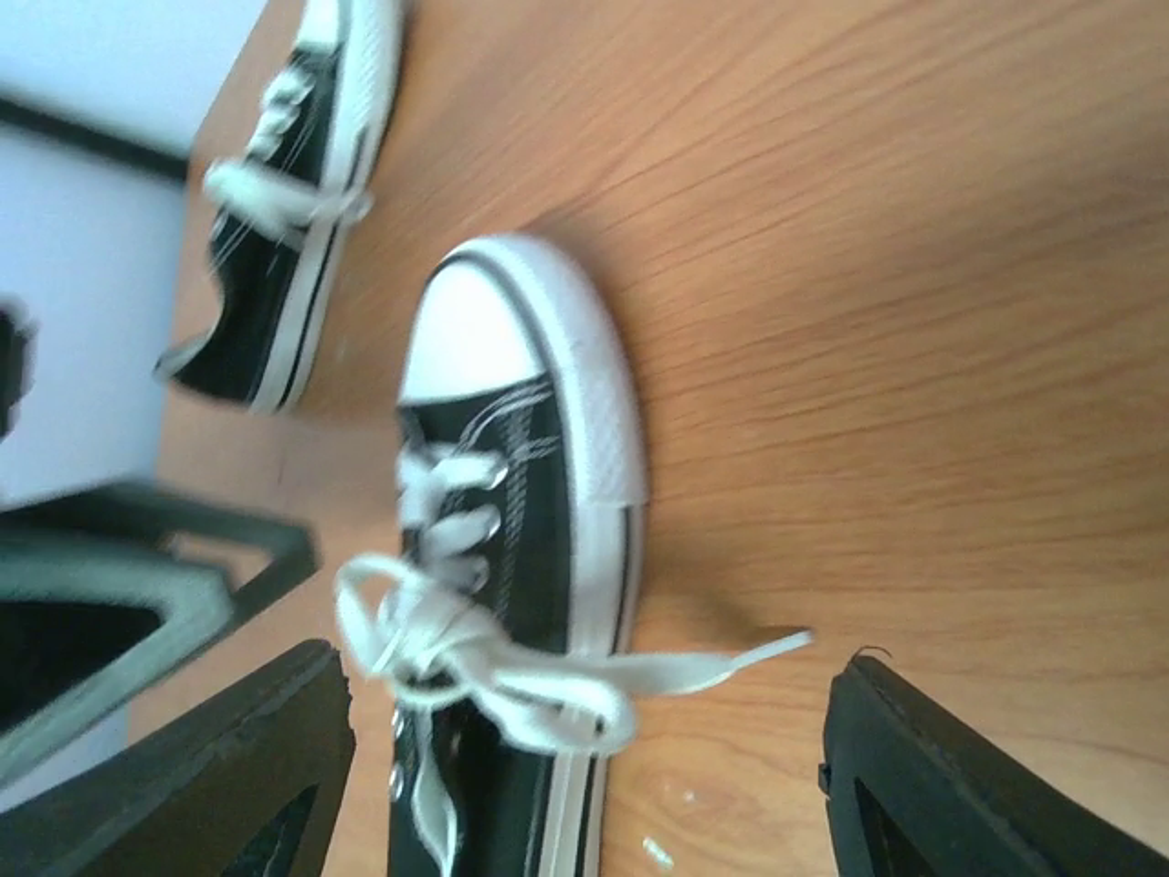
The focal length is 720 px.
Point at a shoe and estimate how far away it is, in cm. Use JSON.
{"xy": [289, 200], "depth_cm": 35.2}
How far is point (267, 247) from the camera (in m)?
0.38
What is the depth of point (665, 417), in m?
0.20
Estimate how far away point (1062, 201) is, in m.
0.13
